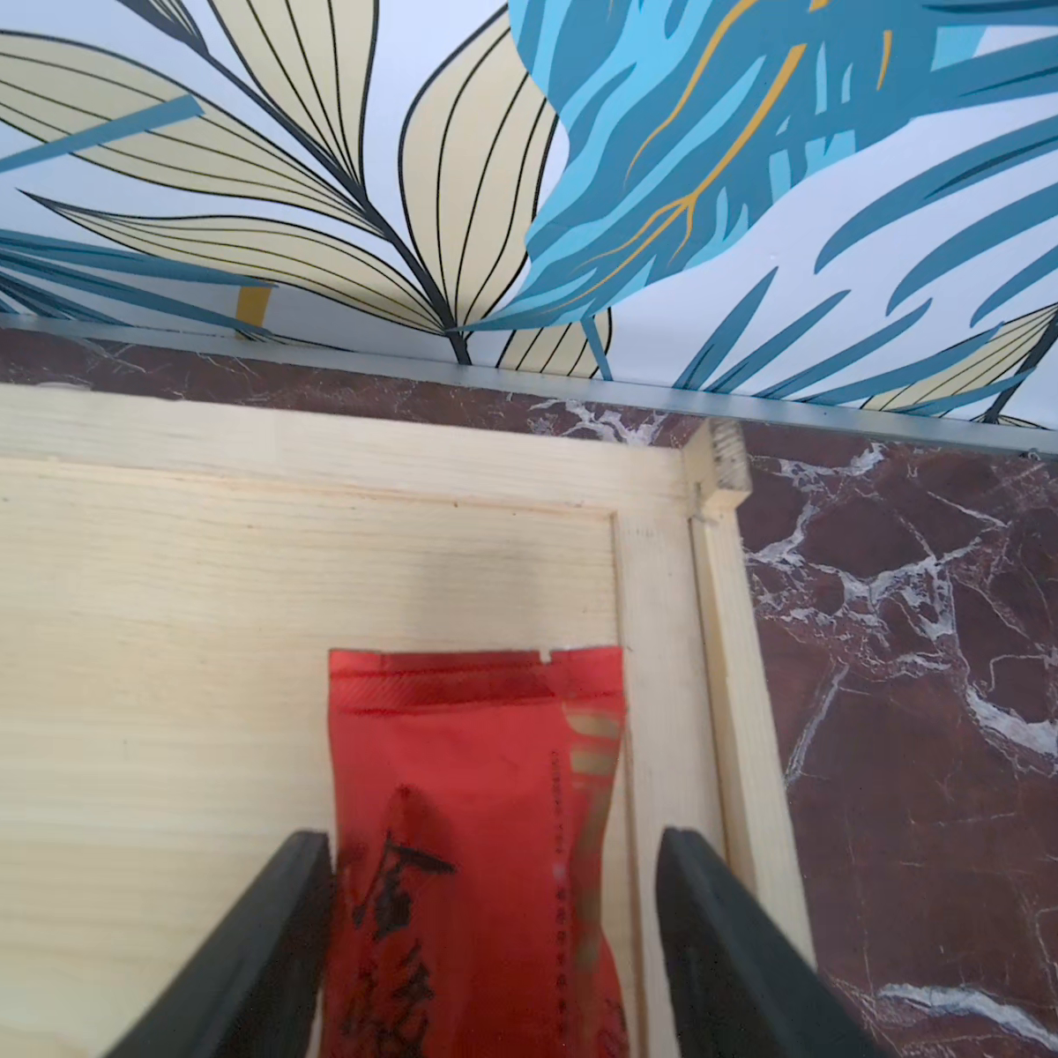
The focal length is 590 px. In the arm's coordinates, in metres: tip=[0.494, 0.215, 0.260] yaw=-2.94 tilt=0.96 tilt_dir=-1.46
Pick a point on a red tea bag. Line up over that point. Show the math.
Red tea bag: at (502, 982)
Spot straight below the gripper: (495, 860)
Error right in the picture ≈ 0.000 m
Error up in the picture ≈ -0.014 m
Picture right, in the arm's axes = (cos(yaw), sin(yaw)) = (cos(-2.94), sin(-2.94)) = (-0.980, -0.200)
Picture up, in the arm's axes = (-sin(yaw), cos(yaw)) = (0.200, -0.980)
Move = error right · picture right + error up · picture up = 0.000 · (-0.980, -0.200) + (-0.014) · (0.200, -0.980) = (-0.003, 0.014) m
Goal = tip + move = (0.494, 0.215) + (-0.003, 0.014) = (0.491, 0.229) m
Length of the move = √((-0.003)² + 0.014²) = 0.014 m
Lined up to begin with (within 0.02 m)? 0.014 < 0.02, so yes
